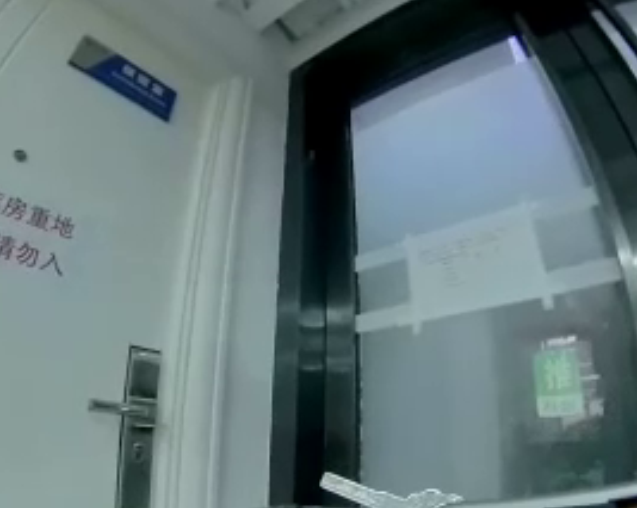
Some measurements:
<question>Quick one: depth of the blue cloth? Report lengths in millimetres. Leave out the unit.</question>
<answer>not visible</answer>
<question>which of point 144,25 and the lock does the camera see from farther away</question>
<answer>point 144,25</answer>
